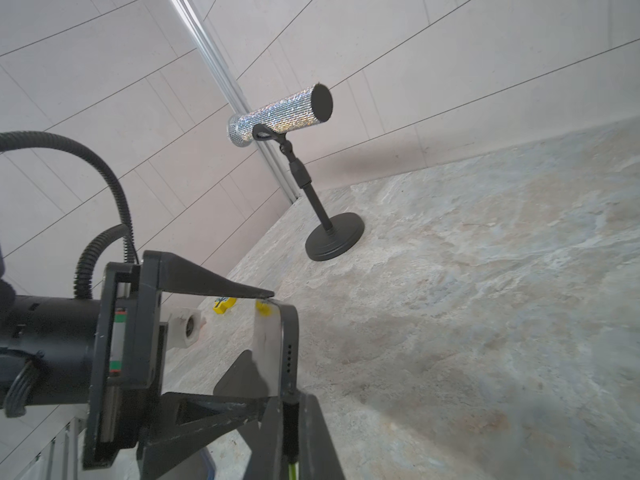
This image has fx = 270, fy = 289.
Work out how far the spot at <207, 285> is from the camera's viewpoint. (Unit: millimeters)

roughly 159 millimeters

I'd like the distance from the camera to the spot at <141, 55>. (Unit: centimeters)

roughly 58.2 centimeters

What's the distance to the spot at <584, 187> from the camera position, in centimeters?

roughly 32.4 centimeters

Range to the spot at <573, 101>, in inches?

roughly 15.6 inches

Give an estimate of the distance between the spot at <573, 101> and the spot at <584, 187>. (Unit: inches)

roughly 5.6 inches

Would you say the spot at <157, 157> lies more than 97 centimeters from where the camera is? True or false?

false

